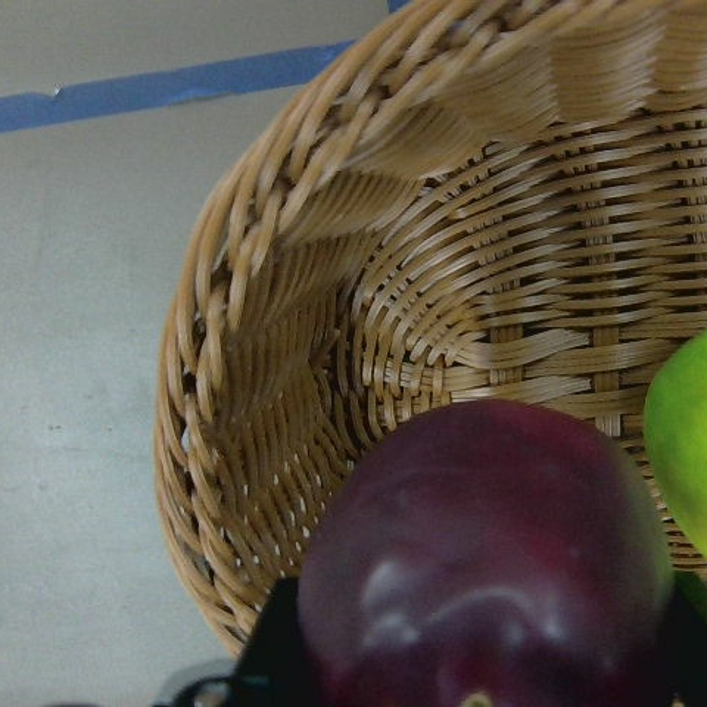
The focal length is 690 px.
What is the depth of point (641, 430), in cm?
23.7
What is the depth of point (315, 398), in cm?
22.5
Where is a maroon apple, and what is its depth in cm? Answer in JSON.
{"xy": [486, 563], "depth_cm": 11.8}
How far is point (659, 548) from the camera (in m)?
0.135
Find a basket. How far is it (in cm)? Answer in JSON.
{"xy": [520, 195], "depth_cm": 21.1}
